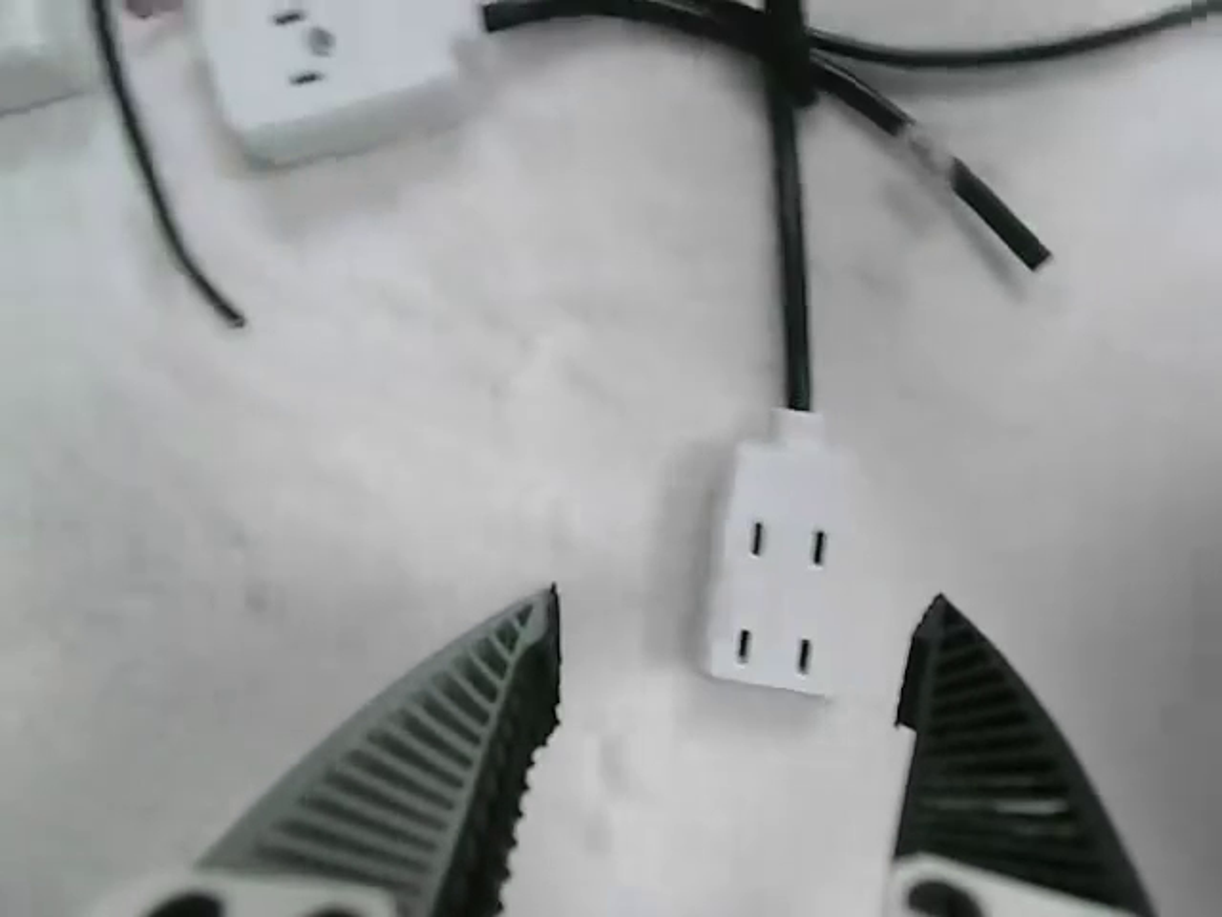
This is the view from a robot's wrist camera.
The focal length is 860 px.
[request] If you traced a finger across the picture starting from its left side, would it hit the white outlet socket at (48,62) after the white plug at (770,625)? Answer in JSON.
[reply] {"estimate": "no"}
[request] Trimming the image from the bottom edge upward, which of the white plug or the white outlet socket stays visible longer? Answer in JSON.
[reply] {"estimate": "the white outlet socket"}
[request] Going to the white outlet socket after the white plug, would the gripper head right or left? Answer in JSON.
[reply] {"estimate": "left"}
